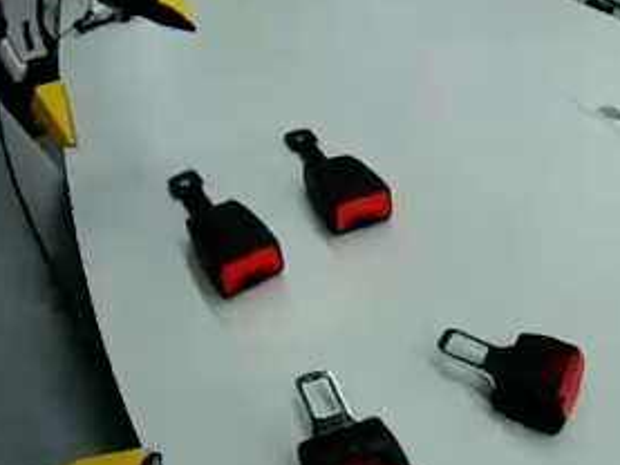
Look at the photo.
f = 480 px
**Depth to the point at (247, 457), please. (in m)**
0.244 m

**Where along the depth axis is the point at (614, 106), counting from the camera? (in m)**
0.595 m

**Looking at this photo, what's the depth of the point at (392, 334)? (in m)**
0.303 m

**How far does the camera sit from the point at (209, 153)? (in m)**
0.491 m

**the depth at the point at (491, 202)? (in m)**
0.410 m

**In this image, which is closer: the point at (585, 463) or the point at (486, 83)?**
the point at (585, 463)

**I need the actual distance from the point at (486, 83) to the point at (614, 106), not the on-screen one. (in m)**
0.207 m

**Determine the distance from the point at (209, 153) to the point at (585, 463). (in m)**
0.438 m

